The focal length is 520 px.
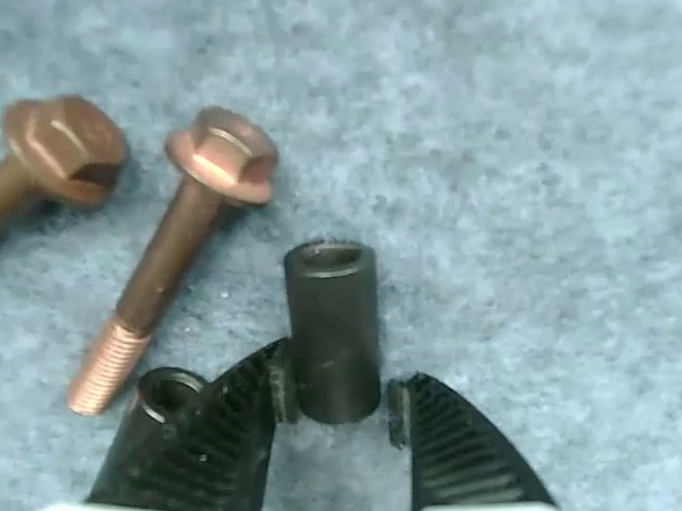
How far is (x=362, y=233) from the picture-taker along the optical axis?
0.340 ft

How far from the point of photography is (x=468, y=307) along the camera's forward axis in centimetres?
10.9

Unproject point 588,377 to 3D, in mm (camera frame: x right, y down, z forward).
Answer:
(55, 27, 116)

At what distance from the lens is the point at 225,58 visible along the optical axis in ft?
0.30

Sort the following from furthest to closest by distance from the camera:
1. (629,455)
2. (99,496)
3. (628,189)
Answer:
1. (629,455)
2. (628,189)
3. (99,496)

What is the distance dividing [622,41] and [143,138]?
3.39 inches

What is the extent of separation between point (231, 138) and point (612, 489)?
12.3cm

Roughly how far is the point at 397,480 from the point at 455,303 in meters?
0.05

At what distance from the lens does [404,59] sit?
0.299ft

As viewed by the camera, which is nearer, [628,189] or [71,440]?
[628,189]

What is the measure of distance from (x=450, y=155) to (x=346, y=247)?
2.6 cm

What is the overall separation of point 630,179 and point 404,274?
4.6cm

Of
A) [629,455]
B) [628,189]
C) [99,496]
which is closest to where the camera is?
[99,496]

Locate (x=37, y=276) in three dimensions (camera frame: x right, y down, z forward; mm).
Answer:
(-63, 4, 109)

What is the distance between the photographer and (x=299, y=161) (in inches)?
3.88

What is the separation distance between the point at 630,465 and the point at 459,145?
3.58 inches

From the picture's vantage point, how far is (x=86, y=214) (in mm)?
104

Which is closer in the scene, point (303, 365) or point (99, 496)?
point (99, 496)

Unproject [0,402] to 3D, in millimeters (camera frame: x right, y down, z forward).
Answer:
(-79, 34, 122)

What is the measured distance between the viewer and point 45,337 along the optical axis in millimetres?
115

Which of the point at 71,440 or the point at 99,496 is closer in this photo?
the point at 99,496

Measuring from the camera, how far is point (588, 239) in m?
0.10

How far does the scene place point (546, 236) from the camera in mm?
103
